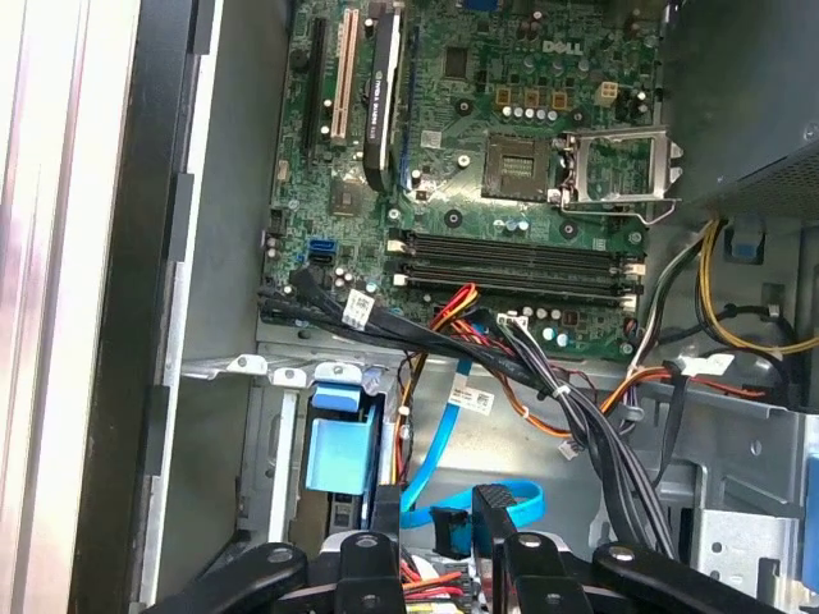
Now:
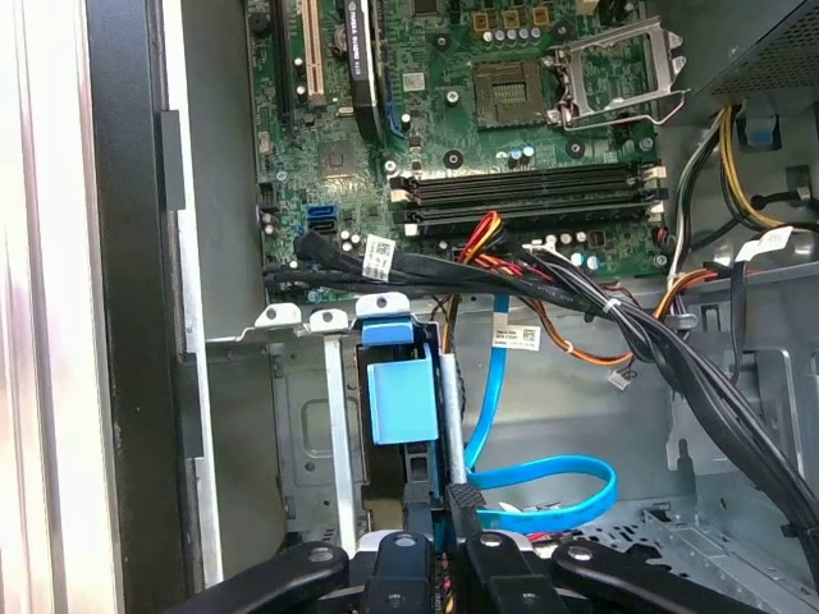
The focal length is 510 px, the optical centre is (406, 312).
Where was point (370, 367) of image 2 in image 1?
[315, 422]
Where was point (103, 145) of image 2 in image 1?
[123, 196]
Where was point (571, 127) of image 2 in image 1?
[568, 209]
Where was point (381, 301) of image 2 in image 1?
[338, 369]
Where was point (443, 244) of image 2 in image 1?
[427, 297]
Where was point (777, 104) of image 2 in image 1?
[766, 222]
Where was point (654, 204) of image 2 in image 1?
[627, 299]
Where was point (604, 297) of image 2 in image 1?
[556, 383]
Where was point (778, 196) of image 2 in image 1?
[750, 308]
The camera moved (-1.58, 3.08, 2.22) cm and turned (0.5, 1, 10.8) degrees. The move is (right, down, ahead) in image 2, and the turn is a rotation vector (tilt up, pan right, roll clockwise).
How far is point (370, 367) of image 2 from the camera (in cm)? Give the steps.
Same point in image 1: (315, 422)
Lens distortion: small
Corrected for the turn = (315, 422) rotated by (-0.5, -1, -10.8) degrees = (328, 443)
Shift in y = 443 - 367 = 76 px
Pixels from centre = 443 - 312 = 131 px
Depth = (focal length · move down - pixels from centre · move ahead) / shift = (510 · 3.08 - 131 · 2.22) / 76 = (1570.8 - 290.82) / 76 = 1279.98 / 76 = 16.8 cm
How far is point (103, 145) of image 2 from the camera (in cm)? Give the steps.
Same point in image 1: (123, 196)
Lens distortion: small
Corrected for the turn = (123, 196) rotated by (-0.5, -1, -10.8) degrees = (95, 256)
Shift in y = 256 - 145 = 111 px
Pixels from centre = 256 - 312 = -56 px
Depth = (focal length · move down - pixels from centre · move ahead) / shift = (510 · 3.08 - (-56) · 2.22) / 111 = (1570.8 - (-124.32)) / 111 = 1695.12 / 111 = 15.3 cm
